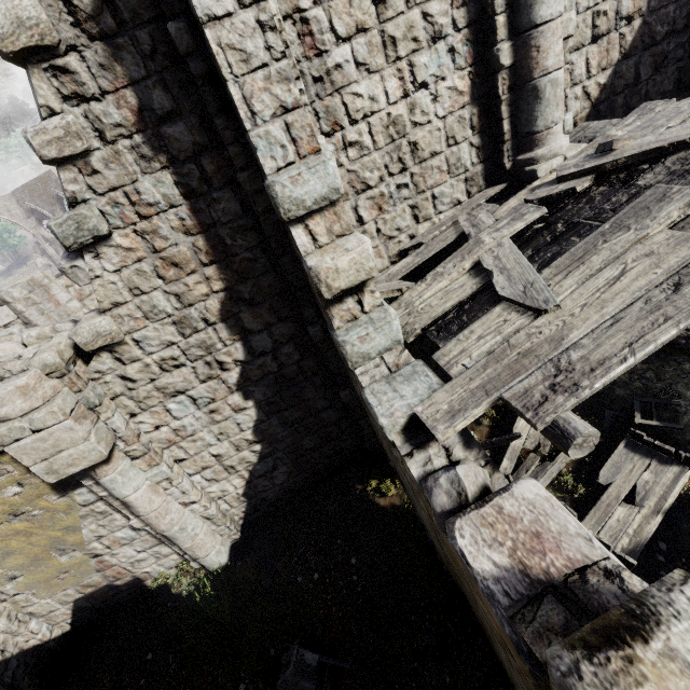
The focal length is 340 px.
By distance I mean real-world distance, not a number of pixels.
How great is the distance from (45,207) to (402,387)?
43.5m

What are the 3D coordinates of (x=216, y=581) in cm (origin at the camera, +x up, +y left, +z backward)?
(-535, 291, -780)

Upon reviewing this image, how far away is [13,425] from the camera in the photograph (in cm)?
499

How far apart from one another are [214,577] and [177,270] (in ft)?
22.8

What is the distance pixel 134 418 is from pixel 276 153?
528 cm

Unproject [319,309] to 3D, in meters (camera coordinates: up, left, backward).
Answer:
(0.59, 0.43, -5.84)

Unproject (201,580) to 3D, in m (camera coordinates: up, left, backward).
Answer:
(-5.48, 3.35, -8.02)

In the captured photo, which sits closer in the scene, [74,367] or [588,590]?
[588,590]

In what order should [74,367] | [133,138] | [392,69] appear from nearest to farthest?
[133,138]
[392,69]
[74,367]

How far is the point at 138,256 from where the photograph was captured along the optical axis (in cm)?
521

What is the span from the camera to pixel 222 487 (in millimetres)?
7730

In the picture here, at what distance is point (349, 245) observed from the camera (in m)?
4.05

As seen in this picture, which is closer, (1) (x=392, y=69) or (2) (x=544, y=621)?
(2) (x=544, y=621)

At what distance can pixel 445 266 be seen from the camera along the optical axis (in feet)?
16.8

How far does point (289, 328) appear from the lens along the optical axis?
21.2ft

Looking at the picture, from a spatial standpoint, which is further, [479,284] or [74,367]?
[74,367]

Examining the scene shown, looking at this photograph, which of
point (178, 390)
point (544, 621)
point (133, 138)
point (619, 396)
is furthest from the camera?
point (619, 396)

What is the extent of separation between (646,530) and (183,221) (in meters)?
8.42

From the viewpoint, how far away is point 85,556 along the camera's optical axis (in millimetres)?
7520

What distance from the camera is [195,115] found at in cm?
468

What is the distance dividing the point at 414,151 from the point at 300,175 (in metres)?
2.76

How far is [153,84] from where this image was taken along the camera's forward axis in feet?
14.5

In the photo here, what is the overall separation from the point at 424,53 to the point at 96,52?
4360 millimetres
